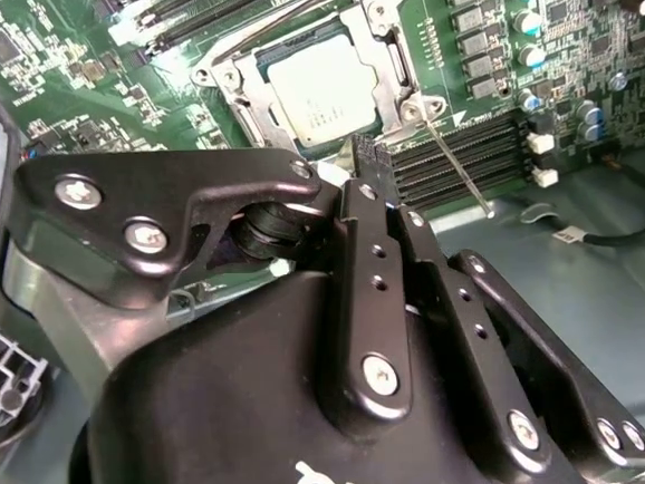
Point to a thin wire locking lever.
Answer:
(458, 165)

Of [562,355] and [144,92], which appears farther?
[144,92]

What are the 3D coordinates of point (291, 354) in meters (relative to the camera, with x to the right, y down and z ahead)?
(-0.005, 0.018, 0.073)

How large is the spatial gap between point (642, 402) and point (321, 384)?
0.406 ft

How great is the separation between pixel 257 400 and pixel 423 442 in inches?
1.11

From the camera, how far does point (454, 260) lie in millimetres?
126

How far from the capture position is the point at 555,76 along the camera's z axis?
7.99 inches

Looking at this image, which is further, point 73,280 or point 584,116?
point 584,116

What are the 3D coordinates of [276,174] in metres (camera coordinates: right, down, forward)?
(-0.011, -0.017, 0.110)

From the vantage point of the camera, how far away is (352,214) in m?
0.110

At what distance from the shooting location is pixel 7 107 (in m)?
0.209

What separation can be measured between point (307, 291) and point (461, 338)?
0.032 metres

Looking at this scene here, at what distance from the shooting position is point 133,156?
88 millimetres

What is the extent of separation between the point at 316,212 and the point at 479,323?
5.0cm

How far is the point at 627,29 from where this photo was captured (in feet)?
0.626

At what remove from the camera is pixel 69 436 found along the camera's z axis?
0.236m

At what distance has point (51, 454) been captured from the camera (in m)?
0.232

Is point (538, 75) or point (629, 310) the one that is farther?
point (538, 75)
